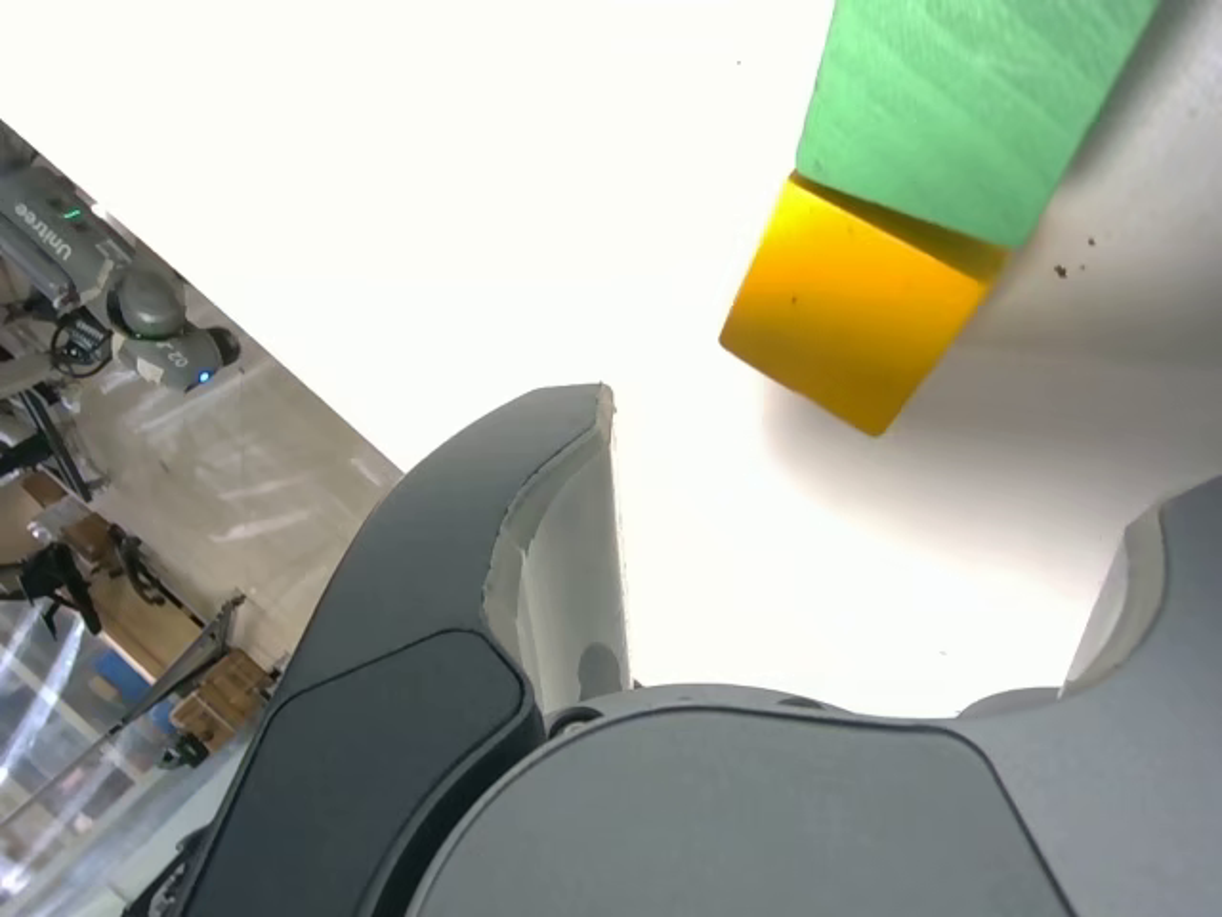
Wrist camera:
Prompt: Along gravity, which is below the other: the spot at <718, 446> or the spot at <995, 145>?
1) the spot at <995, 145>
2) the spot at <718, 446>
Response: 2)

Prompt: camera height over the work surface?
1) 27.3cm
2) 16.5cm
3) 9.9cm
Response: 2)

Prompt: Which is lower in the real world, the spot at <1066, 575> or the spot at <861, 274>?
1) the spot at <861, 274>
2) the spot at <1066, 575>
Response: 2)

